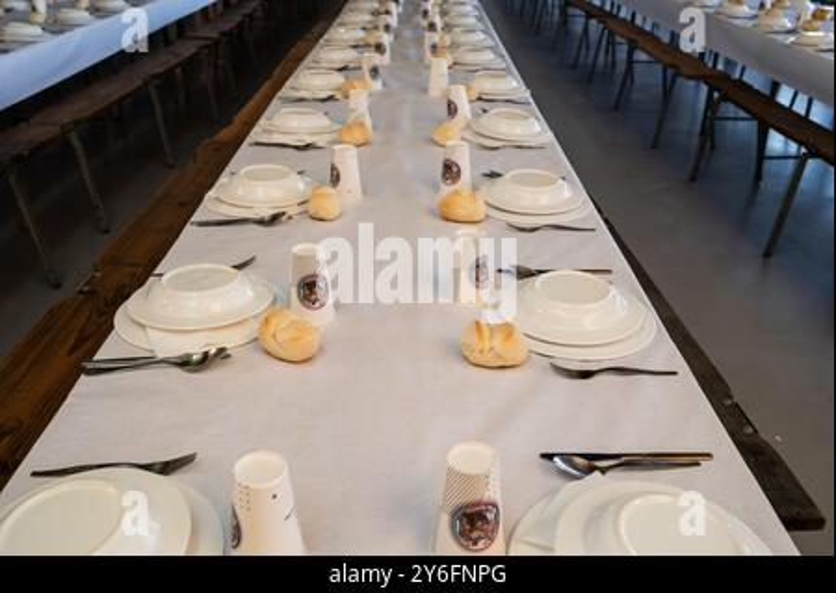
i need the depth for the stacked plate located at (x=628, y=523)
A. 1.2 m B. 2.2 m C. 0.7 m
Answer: A
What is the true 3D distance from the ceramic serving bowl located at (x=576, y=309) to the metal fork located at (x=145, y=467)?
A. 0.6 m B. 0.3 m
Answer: A
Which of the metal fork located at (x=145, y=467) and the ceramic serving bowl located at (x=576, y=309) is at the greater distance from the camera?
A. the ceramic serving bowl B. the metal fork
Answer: A
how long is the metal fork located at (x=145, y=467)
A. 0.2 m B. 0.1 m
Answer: A
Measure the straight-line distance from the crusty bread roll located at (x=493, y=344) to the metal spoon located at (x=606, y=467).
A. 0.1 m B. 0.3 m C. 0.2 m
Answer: B
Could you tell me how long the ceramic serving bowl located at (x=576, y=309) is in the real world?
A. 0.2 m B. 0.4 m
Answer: A
